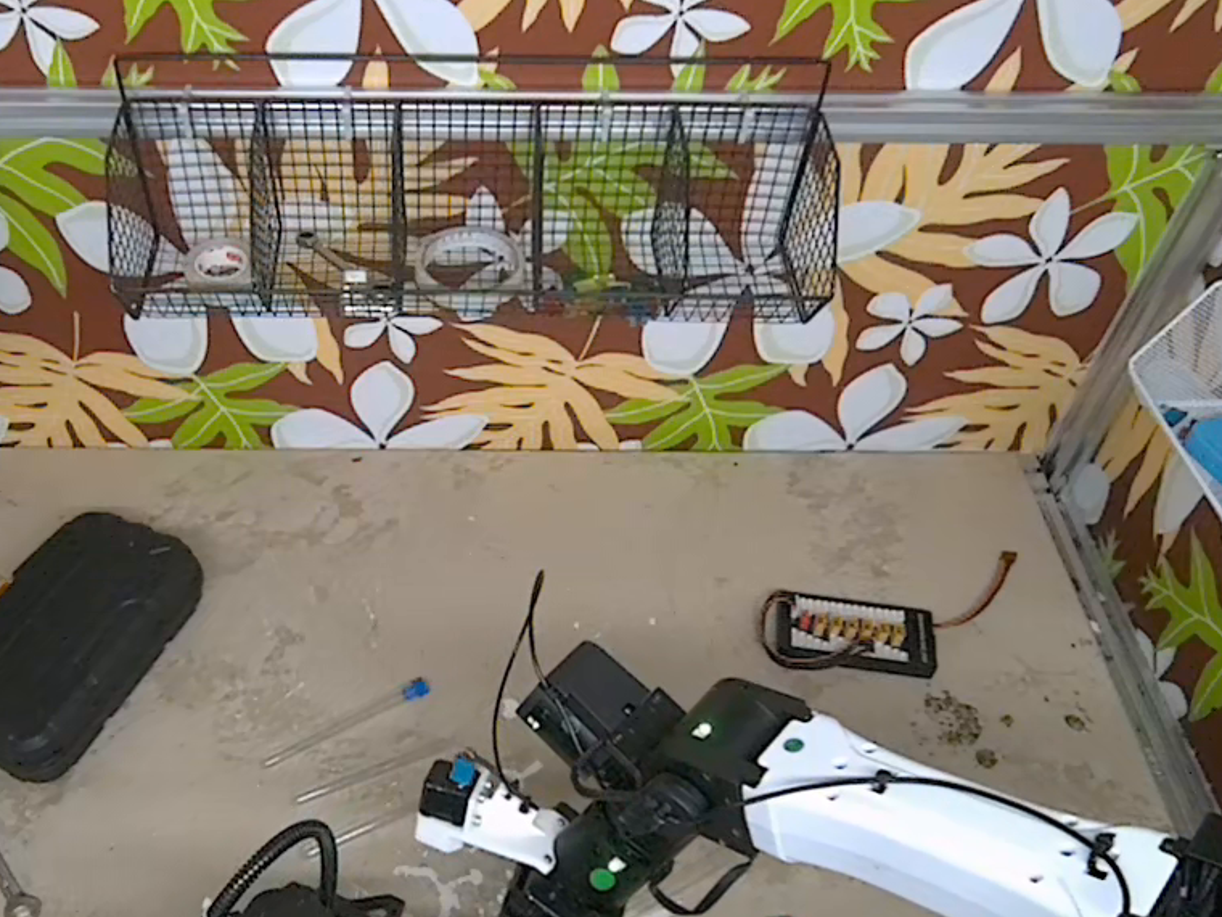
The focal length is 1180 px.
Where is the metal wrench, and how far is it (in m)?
(21, 909), 0.924 m
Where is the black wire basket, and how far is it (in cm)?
(590, 190), 99.8 cm
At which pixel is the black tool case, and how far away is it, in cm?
(65, 645), 100.5 cm
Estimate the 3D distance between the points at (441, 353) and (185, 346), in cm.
25.3
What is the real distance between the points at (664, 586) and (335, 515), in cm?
33.4
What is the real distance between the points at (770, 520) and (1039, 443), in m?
0.319
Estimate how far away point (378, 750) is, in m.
1.016
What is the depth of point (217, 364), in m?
1.185
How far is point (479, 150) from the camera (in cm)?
95.6
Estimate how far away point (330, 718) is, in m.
1.035
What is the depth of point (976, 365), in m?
1.177
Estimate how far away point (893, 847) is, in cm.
53.0
